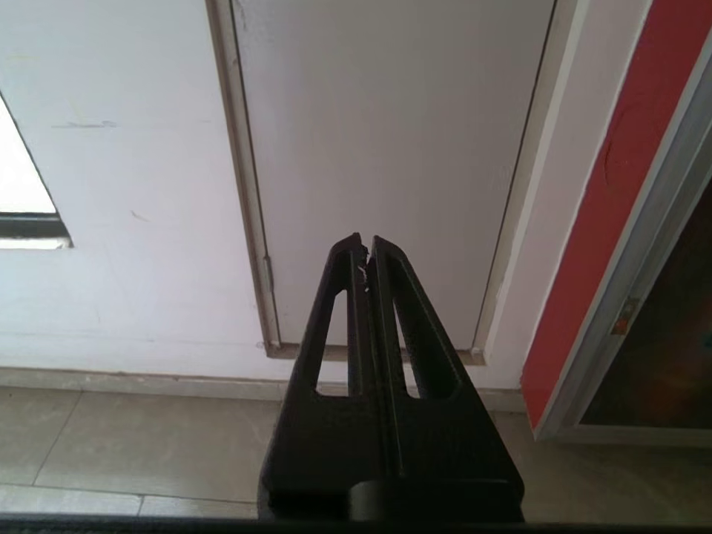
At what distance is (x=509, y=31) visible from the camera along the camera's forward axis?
78.3 cm

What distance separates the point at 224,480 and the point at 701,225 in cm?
111.9

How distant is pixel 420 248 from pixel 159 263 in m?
0.583

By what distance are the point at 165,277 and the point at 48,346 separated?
1.616ft

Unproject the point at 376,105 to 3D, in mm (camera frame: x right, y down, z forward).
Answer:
(35, -285, 864)

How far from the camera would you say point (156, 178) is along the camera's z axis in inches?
36.83

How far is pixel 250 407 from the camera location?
1346mm

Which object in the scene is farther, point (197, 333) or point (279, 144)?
point (197, 333)

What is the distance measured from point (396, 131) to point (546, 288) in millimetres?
478

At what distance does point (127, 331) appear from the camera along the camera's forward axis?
1224 millimetres

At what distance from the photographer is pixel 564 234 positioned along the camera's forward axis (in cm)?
98.1

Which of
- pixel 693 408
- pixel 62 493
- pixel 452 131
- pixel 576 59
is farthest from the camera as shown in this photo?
pixel 62 493

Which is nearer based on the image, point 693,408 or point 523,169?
point 523,169

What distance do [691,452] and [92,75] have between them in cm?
158.7

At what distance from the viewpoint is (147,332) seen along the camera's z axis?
1224 millimetres

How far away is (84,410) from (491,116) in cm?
130.6

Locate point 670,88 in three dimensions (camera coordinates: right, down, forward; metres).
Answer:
(0.417, -0.238, 0.675)

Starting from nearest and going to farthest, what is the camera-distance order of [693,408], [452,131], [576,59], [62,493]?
[576,59], [452,131], [693,408], [62,493]

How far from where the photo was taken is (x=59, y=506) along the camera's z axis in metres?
1.108

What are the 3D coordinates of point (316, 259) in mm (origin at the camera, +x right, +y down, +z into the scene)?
(-90, -16, 1082)

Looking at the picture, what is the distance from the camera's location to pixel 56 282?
112.6cm

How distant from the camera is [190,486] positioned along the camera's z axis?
117.2 cm

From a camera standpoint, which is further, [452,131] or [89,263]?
[89,263]
